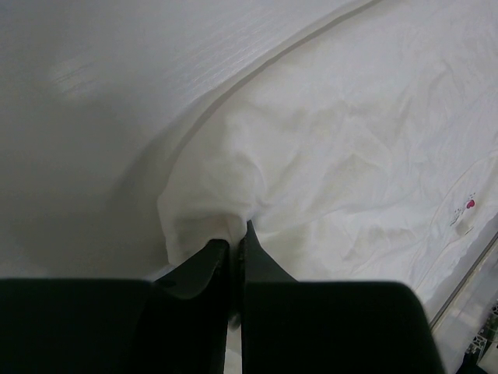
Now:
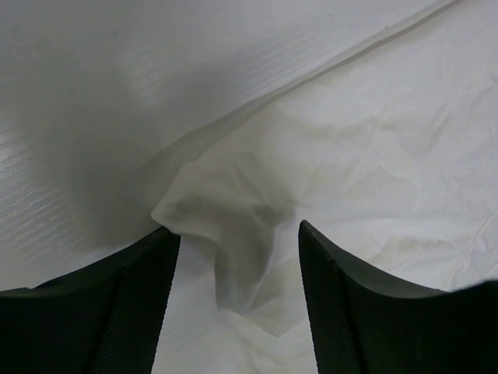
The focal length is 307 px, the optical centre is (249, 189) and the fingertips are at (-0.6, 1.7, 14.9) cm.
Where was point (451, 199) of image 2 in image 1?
[413, 186]
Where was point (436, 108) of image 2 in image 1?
[400, 91]
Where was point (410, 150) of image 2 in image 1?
[379, 136]
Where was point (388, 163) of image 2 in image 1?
[360, 150]
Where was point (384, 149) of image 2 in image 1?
[355, 136]
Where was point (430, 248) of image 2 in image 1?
[395, 237]
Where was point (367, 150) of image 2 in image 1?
[339, 137]
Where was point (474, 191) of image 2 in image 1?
[429, 177]
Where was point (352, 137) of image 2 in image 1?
[325, 123]
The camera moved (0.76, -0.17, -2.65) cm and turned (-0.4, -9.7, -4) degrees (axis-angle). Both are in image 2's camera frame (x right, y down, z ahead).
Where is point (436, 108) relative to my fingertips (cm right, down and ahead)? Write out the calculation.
In image 1: (400, 91)
Lens distortion: small
Corrected for the turn = (400, 91) rotated by (0.4, 9.7, 4) degrees = (479, 92)
Parallax in x = 479 - 436 = 43 px
Pixels from centre = 479 - 249 = 230 px
Depth = (focal length * move right - pixels from centre * move ahead) / parallax = (307 * 0.76 - 230 * (-2.65)) / 43 = (233.32 - (-609.5)) / 43 = 842.82 / 43 = 19.6 cm
Right of the camera: about 12.2 cm
Down from the camera: about -5.3 cm
From the fingertips = (right, down, depth) - fingertips = (12.2, -5.3, 19.6) - (-0.6, 1.7, 14.9) = (12.8, -7.0, 4.7) cm
Between the fingers? no
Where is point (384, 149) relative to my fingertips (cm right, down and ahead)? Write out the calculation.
In image 1: (355, 136)
Lens distortion: small
Corrected for the turn = (355, 136) rotated by (0.4, 9.7, 4) degrees = (421, 140)
Parallax in x = 421 - 384 = 37 px
Pixels from centre = 421 - 249 = 172 px
Depth = (focal length * move right - pixels from centre * move ahead) / parallax = (307 * 0.76 - 172 * (-2.65)) / 37 = (233.32 - (-455.8)) / 37 = 689.12 / 37 = 18.6 cm
Right of the camera = (x - centre x) * depth / focal length = (384 - 249) * 18.6 / 307 = 8.2 cm
Down from the camera = (y - centre y) * depth / focal length = (149 - 189) * 18.6 / 307 = -2.4 cm
From the fingertips = (right, down, depth) - fingertips = (8.2, -2.4, 18.6) - (-0.6, 1.7, 14.9) = (8.8, -4.1, 3.7) cm
Between the fingers? no
